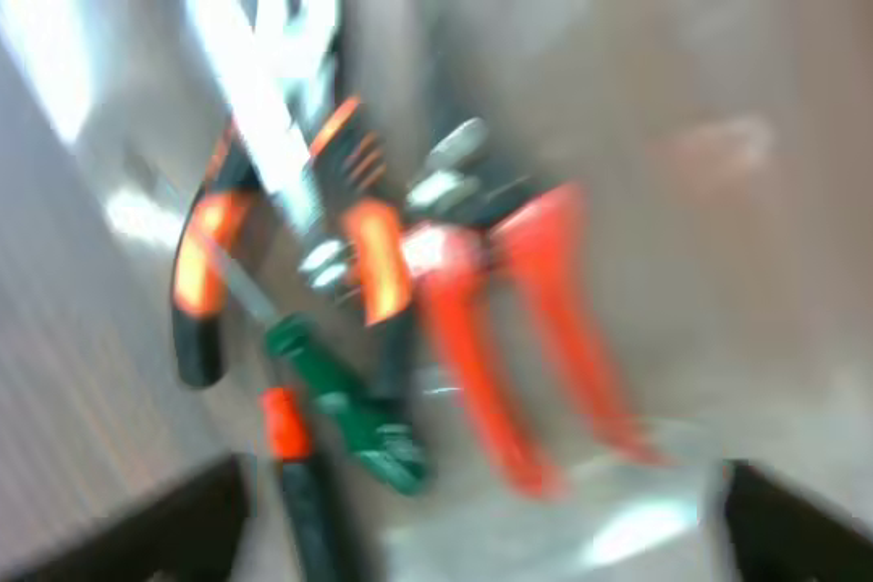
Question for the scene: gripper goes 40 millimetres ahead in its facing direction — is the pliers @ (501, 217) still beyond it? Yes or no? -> Yes.
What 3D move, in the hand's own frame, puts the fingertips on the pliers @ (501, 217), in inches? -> Right: 0.2 inches; up: 0.9 inches; forward: 3.5 inches.
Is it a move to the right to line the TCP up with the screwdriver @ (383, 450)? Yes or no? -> No.
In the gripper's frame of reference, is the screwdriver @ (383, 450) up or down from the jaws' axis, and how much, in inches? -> Down: 2.1 inches.
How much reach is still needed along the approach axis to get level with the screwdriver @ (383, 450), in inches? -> 2.6 inches.
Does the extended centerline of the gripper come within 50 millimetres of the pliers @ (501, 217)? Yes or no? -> Yes.
